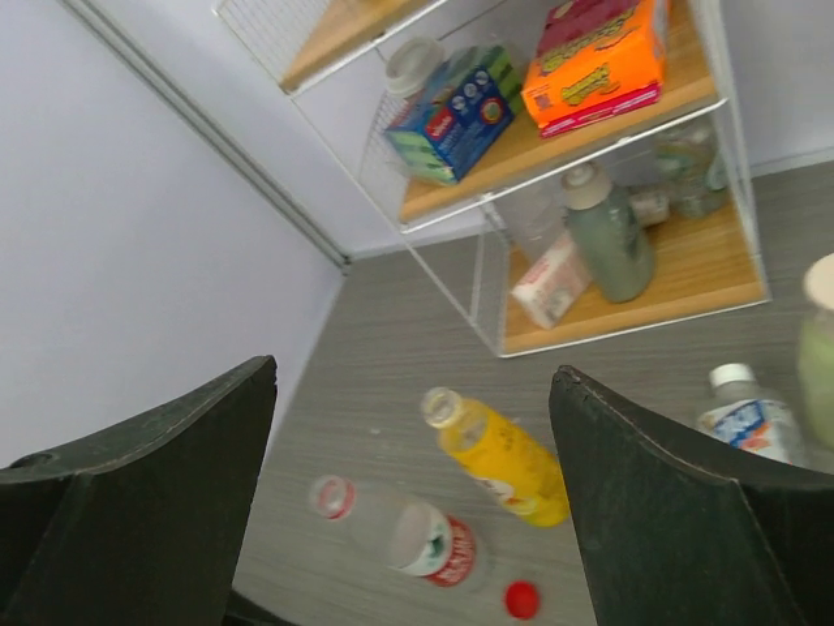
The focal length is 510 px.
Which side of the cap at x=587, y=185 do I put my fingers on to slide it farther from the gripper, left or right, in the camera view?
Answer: left
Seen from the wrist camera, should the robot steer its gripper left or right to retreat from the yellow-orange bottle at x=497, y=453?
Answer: left
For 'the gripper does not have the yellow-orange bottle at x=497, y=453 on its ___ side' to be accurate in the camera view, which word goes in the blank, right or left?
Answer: left
